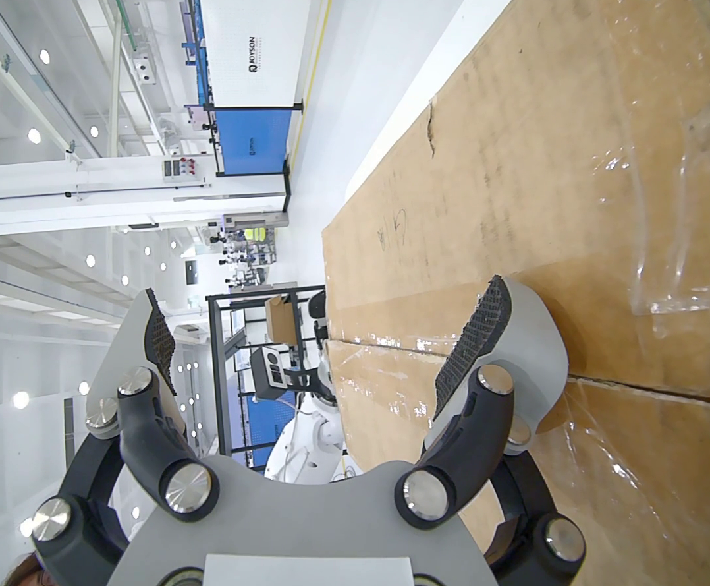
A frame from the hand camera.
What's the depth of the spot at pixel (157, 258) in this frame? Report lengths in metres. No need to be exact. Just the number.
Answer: 5.5
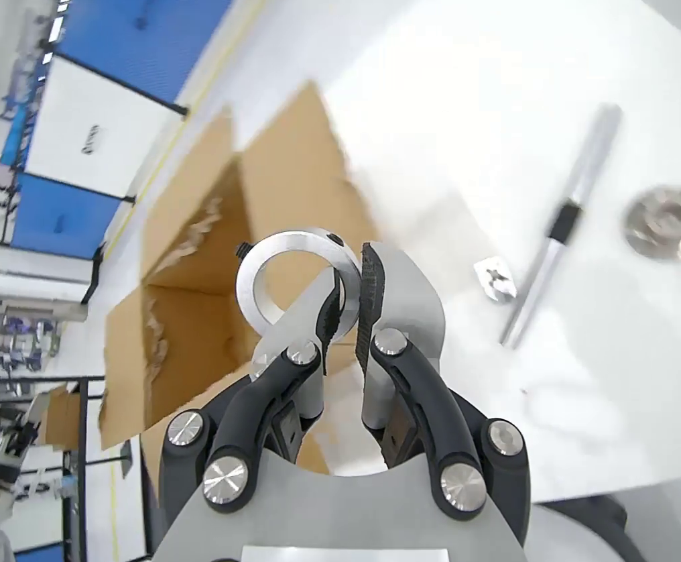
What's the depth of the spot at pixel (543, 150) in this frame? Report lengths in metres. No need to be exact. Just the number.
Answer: 0.3
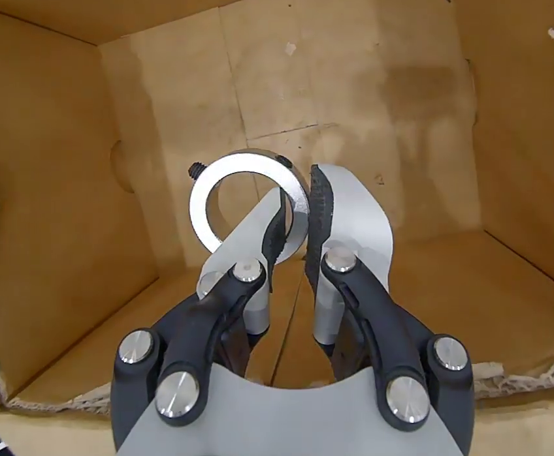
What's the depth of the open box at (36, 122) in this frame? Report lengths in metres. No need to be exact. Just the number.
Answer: 0.2
